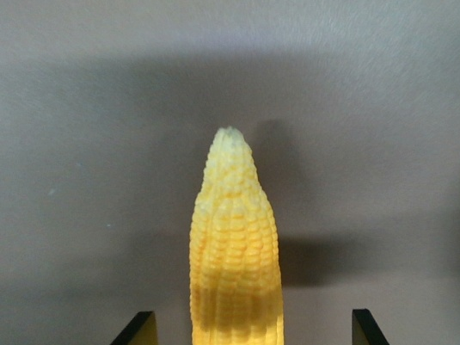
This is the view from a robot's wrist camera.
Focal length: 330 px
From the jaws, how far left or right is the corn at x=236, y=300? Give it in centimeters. Left 0.7 centimeters.
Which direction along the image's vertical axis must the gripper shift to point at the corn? Up.
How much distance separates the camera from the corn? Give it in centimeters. About 14.6 centimeters.
